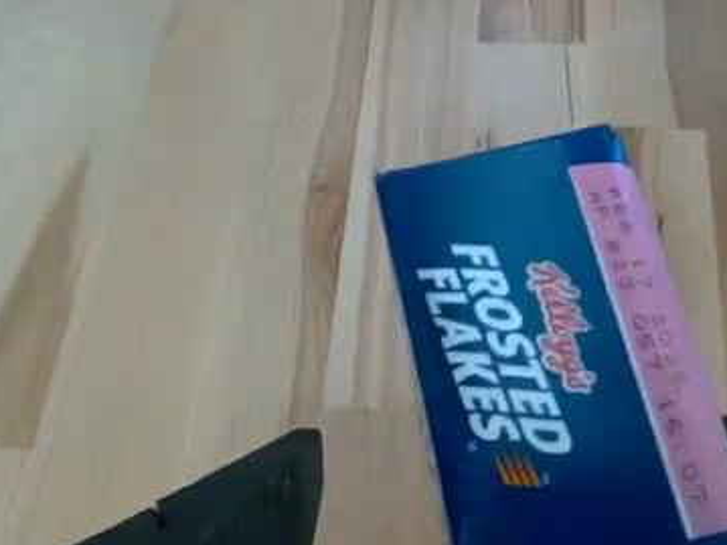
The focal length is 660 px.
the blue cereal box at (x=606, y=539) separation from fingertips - 0.029 m
